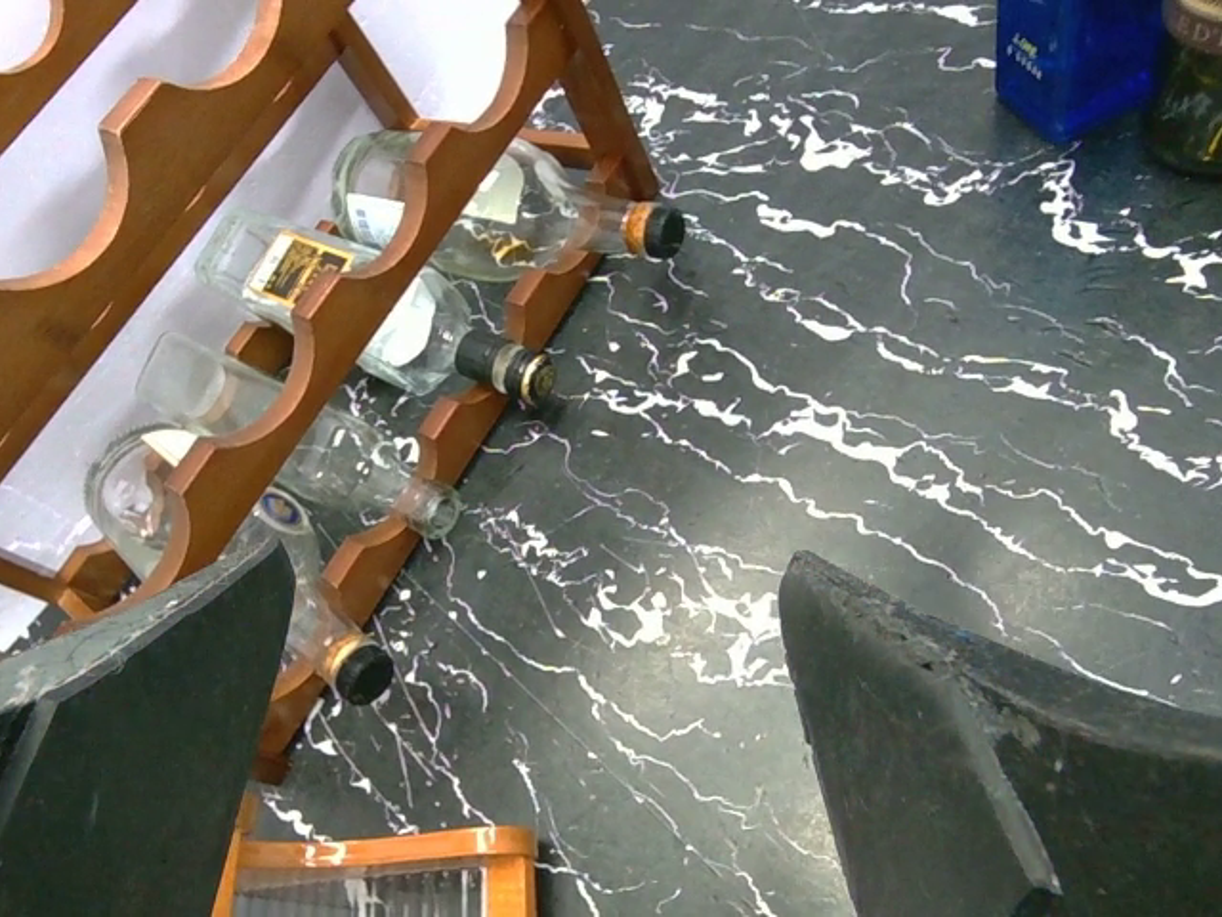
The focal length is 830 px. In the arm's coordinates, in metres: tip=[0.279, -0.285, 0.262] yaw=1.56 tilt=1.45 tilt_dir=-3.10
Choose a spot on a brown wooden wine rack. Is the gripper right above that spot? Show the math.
Brown wooden wine rack: pixel (20, 333)
Going straight down, the gripper lands at: (770, 800)
Error right in the image ≈ -0.194 m
Error up in the image ≈ 0.125 m
Image right, in the arm's axes = (cos(yaw), sin(yaw)) = (cos(1.56), sin(1.56)) = (0.011, 1.000)
Image up, in the arm's axes = (-sin(yaw), cos(yaw)) = (-1.000, 0.011)
Move = error right · image right + error up · image up = -0.194 · (0.011, 1.000) + 0.125 · (-1.000, 0.011) = (-0.127, -0.193) m
New position = tip + move = (0.279, -0.285) + (-0.127, -0.193) = (0.152, -0.478) m
Distance to move = √((-0.127)² + (-0.193)²) = 0.231 m
Lined up (within 0.02 m)? 0.231 ≥ 0.02, so no
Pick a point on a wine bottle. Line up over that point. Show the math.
Wine bottle: pixel (531, 218)
Going straight down, the gripper lands at: (770, 800)
Error right in the image ≈ -0.100 m
Error up in the image ≈ 0.371 m
Image right, in the arm's axes = (cos(yaw), sin(yaw)) = (cos(1.56), sin(1.56)) = (0.011, 1.000)
Image up, in the arm's axes = (-sin(yaw), cos(yaw)) = (-1.000, 0.011)
Move = error right · image right + error up · image up = -0.100 · (0.011, 1.000) + 0.371 · (-1.000, 0.011) = (-0.372, -0.096) m
New position = tip + move = (0.279, -0.285) + (-0.372, -0.096) = (-0.093, -0.381) m
Distance to move = √((-0.372)² + (-0.096)²) = 0.384 m
Lined up before moving (within 0.02 m)? 0.384 ≥ 0.02, so no
